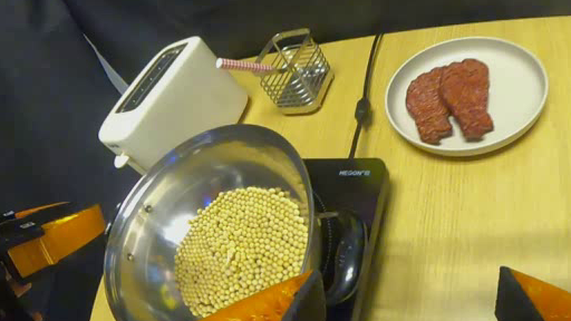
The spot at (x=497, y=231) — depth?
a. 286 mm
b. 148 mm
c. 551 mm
a.
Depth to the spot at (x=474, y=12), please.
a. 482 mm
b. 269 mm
a.
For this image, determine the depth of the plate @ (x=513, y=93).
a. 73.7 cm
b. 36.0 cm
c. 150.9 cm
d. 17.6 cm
b.
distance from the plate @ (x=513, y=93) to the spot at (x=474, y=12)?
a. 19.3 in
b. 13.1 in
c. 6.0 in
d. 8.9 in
d.
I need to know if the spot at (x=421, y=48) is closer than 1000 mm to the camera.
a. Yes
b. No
a.
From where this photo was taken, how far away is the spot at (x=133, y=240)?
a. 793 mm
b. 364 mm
b.
